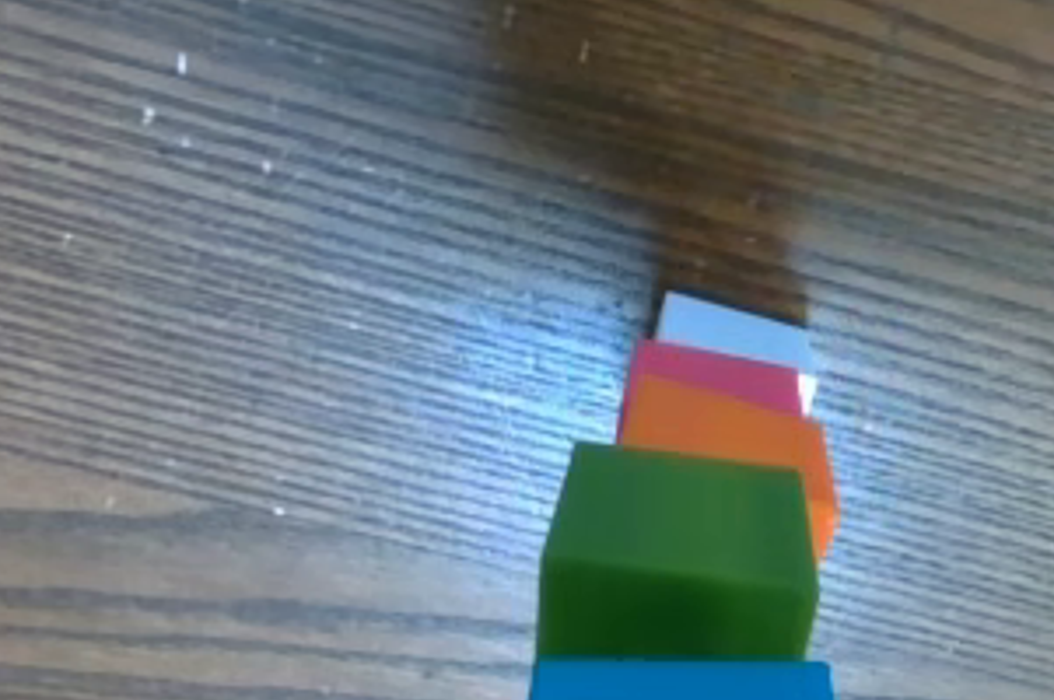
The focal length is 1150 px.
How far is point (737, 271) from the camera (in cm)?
19.5
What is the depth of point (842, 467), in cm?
21.0
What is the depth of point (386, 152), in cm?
18.9
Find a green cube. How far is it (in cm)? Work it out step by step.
Pixel: (674, 568)
Edges: (545, 550), (811, 554)
Size in pixels = √((811 − 545)² + (554 − 550)²) = 266 px
Physical size ≈ 2.6 cm
Depth = focal length × physical size / size in pixels = 1150 × 2.6 / 266 = 11.2 cm
